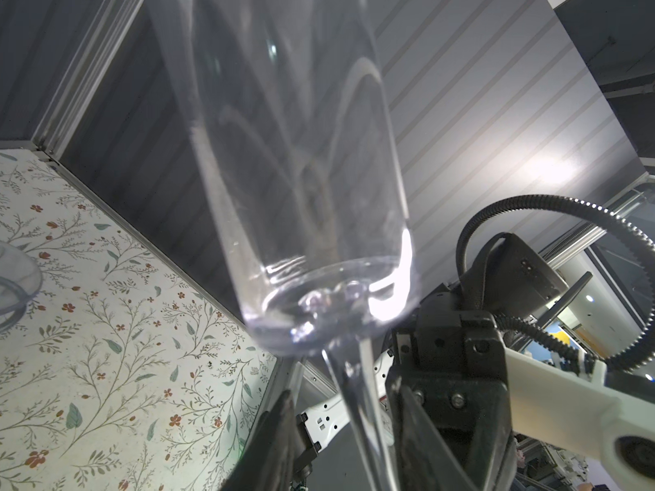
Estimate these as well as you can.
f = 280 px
(1) Report the depth value at the spot at pixel <41, 368>. Measure in cm. Return JSON.
Solution: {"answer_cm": 41.3}
(2) Looking at this photo, what's the depth of the spot at pixel <586, 230> (cm)? Return JSON.
Solution: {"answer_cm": 60.1}
(3) What is the distance between the camera and the spot at pixel <127, 384> (cm)? Return JSON.
Solution: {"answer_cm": 47.2}
(4) From this vantage point, how far off is the spot at pixel <577, 137> (cm)? Return JSON.
Solution: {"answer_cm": 56.0}
(5) What's the depth to the spot at pixel <626, 168> (cm)? Return JSON.
Solution: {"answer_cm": 56.7}
(6) Estimate how far from the lens the spot at pixel <522, 401> is. Measure in cm. Return JSON.
Solution: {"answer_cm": 15.3}
(7) How far apart, point to point, are the spot at pixel <626, 168> and the spot at pixel <577, 137> (cm)? Return JSON.
Solution: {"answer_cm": 13.4}
